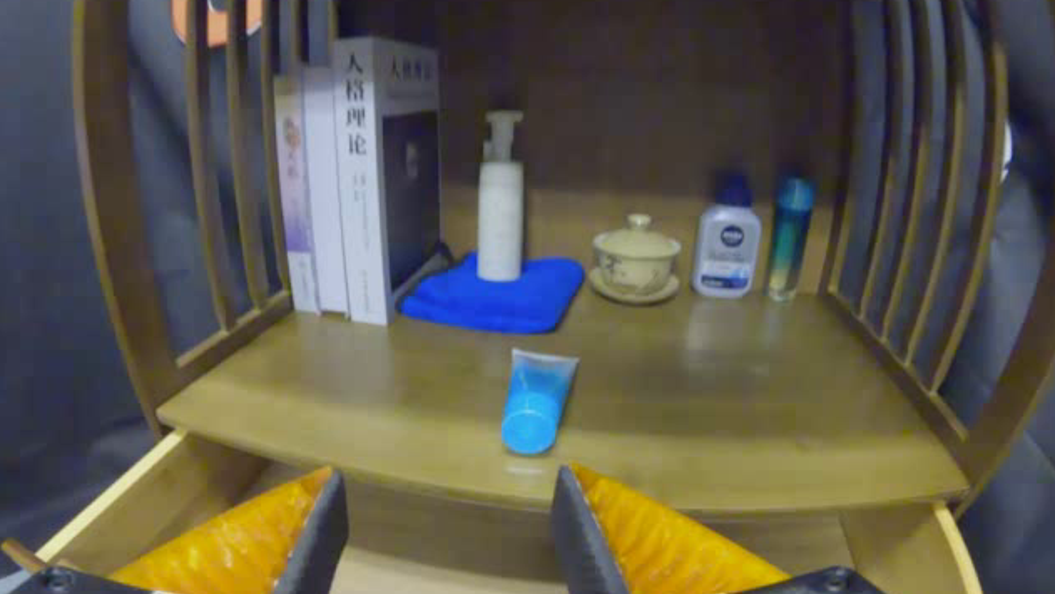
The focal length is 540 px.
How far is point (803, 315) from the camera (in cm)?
43.9
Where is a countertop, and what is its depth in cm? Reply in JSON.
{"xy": [716, 407], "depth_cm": 31.0}
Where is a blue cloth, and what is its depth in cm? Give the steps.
Location: (495, 297)
Edges: (409, 291), (573, 297)
Span in pixels = √((573 - 409)² + (297 - 291)²) = 164 px
Actual span ≈ 14.5 cm
Distance = focal length · actual span / span in pixels = 540 · 14.5 / 164 = 47.7 cm
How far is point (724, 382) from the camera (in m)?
0.339
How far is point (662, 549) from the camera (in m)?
0.096
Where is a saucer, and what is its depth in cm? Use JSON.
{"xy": [646, 298], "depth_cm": 47.4}
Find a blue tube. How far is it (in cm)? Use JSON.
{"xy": [535, 400], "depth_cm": 28.9}
